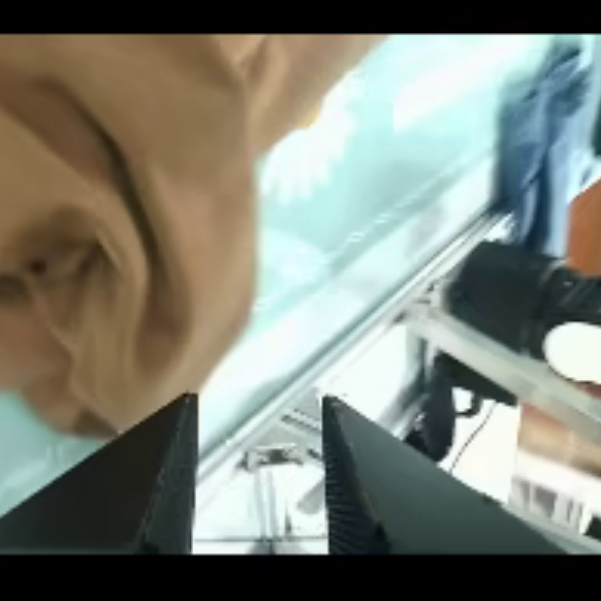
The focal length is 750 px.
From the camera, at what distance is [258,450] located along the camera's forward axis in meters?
0.48

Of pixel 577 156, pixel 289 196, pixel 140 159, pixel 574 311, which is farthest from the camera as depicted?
pixel 577 156

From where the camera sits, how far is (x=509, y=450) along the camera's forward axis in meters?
1.01

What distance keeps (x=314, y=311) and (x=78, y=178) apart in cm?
22.4

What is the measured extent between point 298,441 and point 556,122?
0.40 meters

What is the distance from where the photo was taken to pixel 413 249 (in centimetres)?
60.0

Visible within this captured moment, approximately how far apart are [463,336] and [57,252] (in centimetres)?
38.0

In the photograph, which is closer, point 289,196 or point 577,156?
point 289,196

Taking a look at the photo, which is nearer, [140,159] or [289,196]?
[140,159]

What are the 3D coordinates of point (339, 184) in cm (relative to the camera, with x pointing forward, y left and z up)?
(48.3, -2.5, 7.5)

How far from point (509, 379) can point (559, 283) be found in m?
0.10

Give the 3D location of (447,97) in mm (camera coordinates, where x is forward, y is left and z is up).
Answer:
(576, -113, 156)

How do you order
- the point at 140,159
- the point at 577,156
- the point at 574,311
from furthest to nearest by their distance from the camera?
the point at 577,156 > the point at 574,311 > the point at 140,159

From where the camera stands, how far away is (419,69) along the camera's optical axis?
526 mm

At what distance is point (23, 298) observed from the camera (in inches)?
11.97

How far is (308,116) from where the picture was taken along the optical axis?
0.43m

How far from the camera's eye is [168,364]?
15.08 inches

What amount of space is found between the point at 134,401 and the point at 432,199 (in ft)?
1.08

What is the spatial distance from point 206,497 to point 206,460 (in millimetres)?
23

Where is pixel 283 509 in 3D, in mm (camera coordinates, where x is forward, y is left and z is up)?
(522, 12, -147)

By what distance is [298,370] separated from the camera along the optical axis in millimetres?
505

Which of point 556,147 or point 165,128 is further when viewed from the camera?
point 556,147

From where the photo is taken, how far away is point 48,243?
0.31 meters
